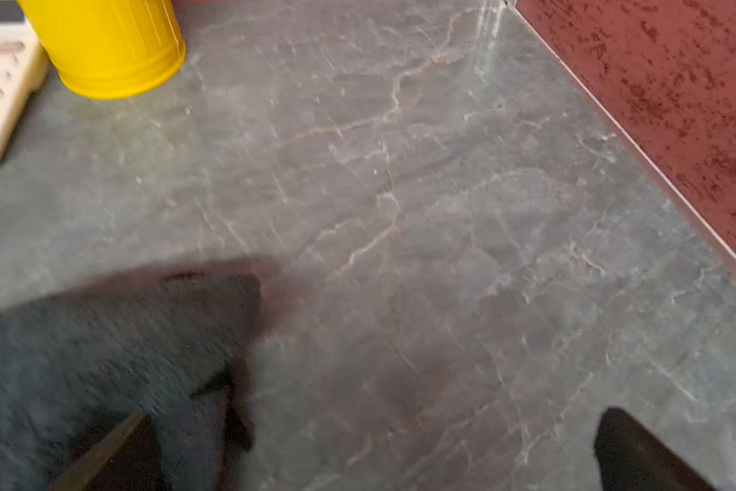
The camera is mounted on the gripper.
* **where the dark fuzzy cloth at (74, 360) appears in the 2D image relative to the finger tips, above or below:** Above.
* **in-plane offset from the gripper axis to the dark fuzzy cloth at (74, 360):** Left by 10.1 centimeters, down by 2.5 centimeters.
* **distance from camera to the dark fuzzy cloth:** 14.7 centimeters.
